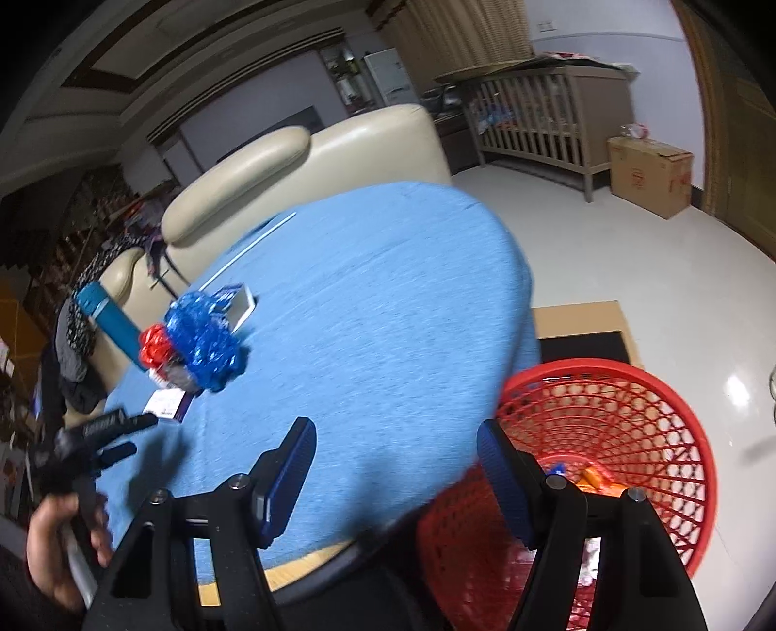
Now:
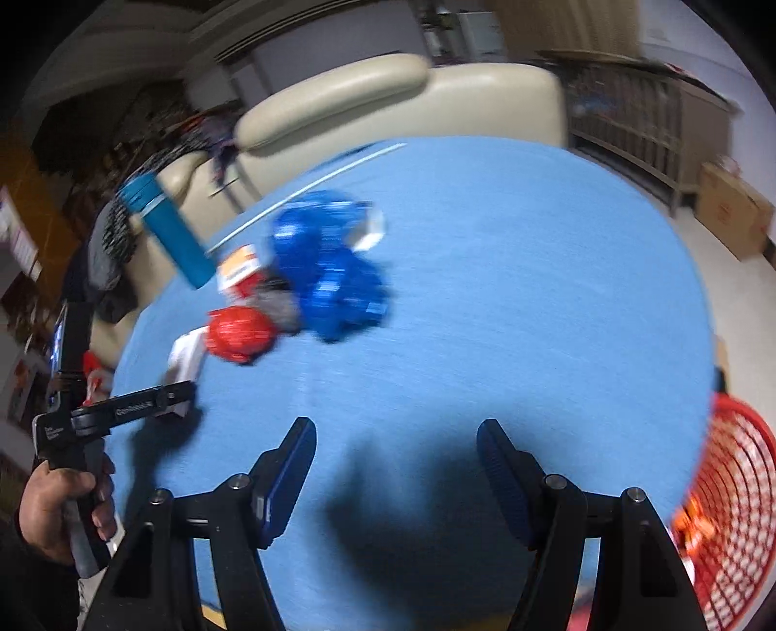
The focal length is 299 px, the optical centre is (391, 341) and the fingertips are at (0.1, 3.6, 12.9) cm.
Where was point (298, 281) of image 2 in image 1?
[186, 356]
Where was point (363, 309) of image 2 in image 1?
[225, 366]
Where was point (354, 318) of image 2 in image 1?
[221, 373]
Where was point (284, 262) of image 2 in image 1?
[177, 345]
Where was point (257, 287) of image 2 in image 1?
[168, 364]
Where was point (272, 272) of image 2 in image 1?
[174, 353]
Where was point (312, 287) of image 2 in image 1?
[191, 358]
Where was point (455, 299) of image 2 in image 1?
[285, 346]
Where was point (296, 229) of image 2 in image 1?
[176, 321]
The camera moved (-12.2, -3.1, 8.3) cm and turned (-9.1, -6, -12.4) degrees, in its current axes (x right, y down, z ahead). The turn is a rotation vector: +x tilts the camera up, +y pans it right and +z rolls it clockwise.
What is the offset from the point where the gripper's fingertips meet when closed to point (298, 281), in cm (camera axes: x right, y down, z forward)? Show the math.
Same point in image 1: (186, 356)
Lens distortion: too large to triangulate
Estimated depth ≈ 19.7 cm
Right of the camera ≈ -6.5 cm
Down from the camera ≈ -4.1 cm
Offset = (right, down, depth) − fingertips = (-6.5, -4.1, 19.7) − (0.1, 3.6, 12.9) = (-6.6, -7.7, 6.8) cm
Between the fingers? no
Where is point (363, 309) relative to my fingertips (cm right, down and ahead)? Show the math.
Same point in image 1: (225, 366)
Lens distortion: too large to triangulate
Estimated depth ≈ 21.4 cm
Right of the camera = (x − centre x) × depth / focal length = (363 − 391) × 21.4 / 299 = -2.0 cm
Down from the camera = (y − centre y) × depth / focal length = (309 − 341) × 21.4 / 299 = -2.3 cm
Offset = (right, down, depth) − fingertips = (-2.0, -2.3, 21.4) − (0.1, 3.6, 12.9) = (-2.1, -5.9, 8.5) cm
Between the fingers? no
